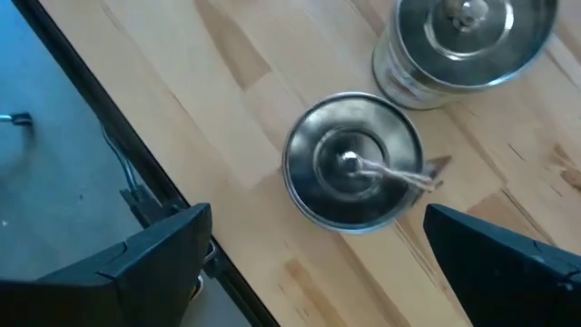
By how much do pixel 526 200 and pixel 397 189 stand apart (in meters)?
0.146

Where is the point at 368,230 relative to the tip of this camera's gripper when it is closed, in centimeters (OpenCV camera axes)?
(2.8, 1.7, 4.8)

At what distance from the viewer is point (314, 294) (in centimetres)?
25.7

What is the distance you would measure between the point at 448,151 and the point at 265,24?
0.597 ft

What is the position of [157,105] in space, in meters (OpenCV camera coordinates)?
(-0.127, -0.052, 0.267)

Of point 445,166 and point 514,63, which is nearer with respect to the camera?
point 514,63

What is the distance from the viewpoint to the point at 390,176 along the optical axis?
15.3 centimetres

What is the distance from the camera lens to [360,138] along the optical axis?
0.158 metres

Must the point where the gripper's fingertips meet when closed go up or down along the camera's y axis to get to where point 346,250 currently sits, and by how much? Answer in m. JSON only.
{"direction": "down", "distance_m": 0.056}

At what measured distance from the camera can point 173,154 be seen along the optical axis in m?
0.267

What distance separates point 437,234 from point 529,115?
18.9cm

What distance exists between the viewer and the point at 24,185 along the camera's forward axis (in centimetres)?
127.7

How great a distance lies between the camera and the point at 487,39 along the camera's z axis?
0.146 meters

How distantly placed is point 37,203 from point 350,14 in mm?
1597

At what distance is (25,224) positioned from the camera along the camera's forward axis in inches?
50.73

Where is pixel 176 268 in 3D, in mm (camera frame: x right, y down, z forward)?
(-33, 29, 80)

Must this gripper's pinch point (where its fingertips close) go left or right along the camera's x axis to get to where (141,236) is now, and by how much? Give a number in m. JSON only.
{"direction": "left", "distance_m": 0.051}

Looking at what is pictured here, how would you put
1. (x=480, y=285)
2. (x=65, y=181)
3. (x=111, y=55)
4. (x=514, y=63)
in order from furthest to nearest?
1. (x=65, y=181)
2. (x=111, y=55)
3. (x=514, y=63)
4. (x=480, y=285)

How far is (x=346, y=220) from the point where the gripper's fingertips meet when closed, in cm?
5.4

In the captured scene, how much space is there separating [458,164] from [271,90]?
0.536 ft

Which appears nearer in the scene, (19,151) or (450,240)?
(450,240)

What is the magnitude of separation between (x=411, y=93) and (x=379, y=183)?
7.3cm

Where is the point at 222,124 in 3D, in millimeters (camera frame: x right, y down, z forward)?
(-65, -34, 259)

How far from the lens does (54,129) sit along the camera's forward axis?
4.045 feet

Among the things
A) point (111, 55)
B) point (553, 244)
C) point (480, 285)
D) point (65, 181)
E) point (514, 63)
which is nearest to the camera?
point (480, 285)

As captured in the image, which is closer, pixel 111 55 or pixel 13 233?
pixel 111 55

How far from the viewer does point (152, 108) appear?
0.268 metres
